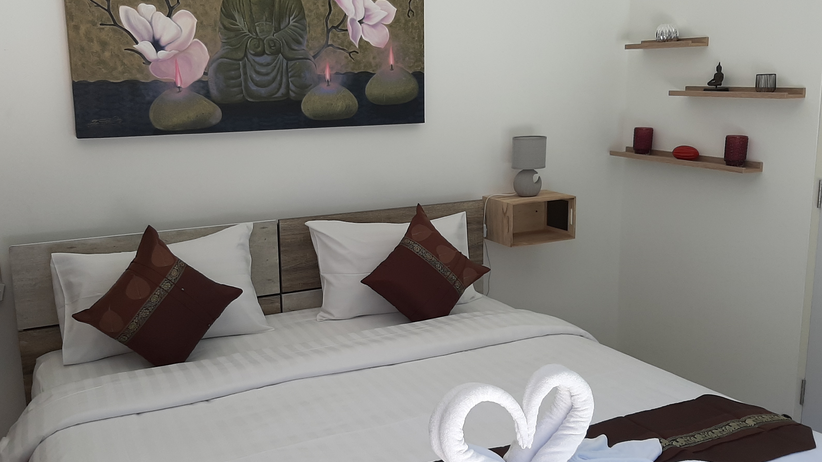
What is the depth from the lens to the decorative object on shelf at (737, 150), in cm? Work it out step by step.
Edge pixels: (736, 135), (736, 166)
Actual size across the line of sight ≈ 13.0 cm
Apparent size = 166 − 135 = 31 px
Focal length ≈ 780 px
Distance from the camera = focal length × actual size / apparent size = 780 × 13.0 / 31 = 327.1 cm
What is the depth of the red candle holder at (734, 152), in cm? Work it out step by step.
Edge pixels: (736, 134), (736, 166)
Actual size across the line of sight ≈ 13.0 cm
Apparent size = 166 − 134 = 32 px
Distance from the camera = focal length × actual size / apparent size = 780 × 13.0 / 32 = 316.9 cm
